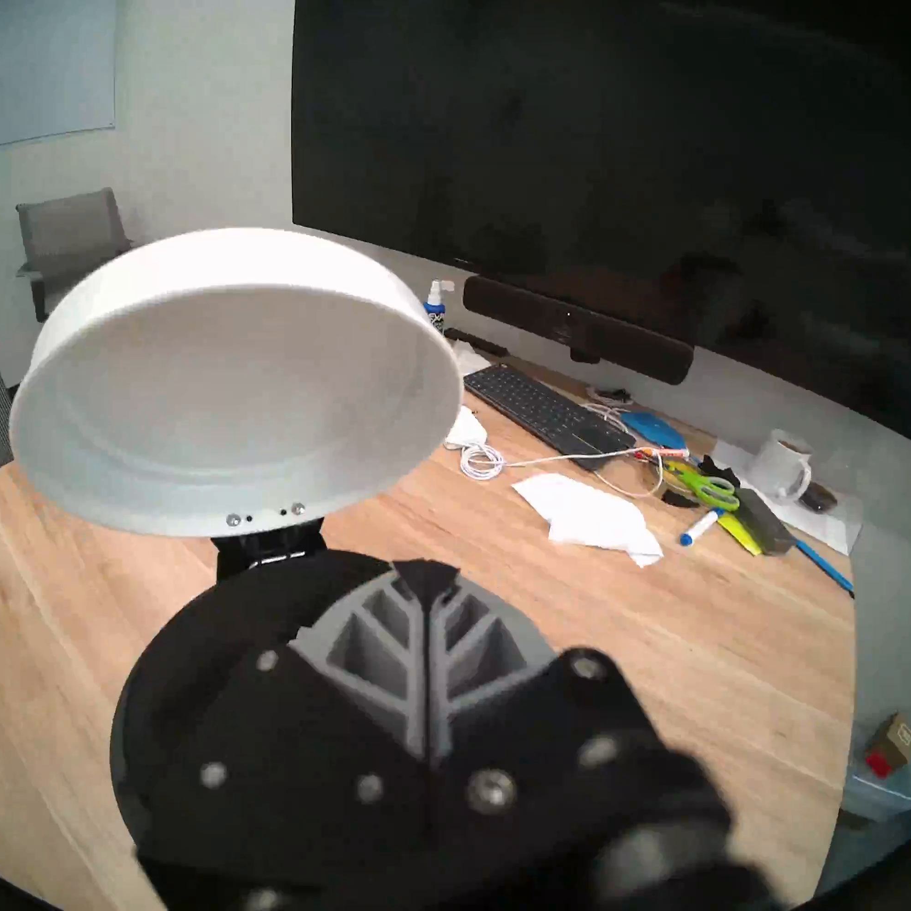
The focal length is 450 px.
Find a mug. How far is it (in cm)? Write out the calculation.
Location: (780, 469)
Endpoints: (759, 451), (809, 483)
Span in the image = √((809 - 759)² + (483 - 451)²) = 59 px
True span ≈ 9.9 cm
Depth = focal length · true span / span in the image = 450 · 9.9 / 59 = 75.5 cm
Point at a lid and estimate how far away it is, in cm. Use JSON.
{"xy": [253, 374], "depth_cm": 19.7}
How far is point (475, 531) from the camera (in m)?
0.60
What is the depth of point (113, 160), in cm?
176.5
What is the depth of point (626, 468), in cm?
76.0
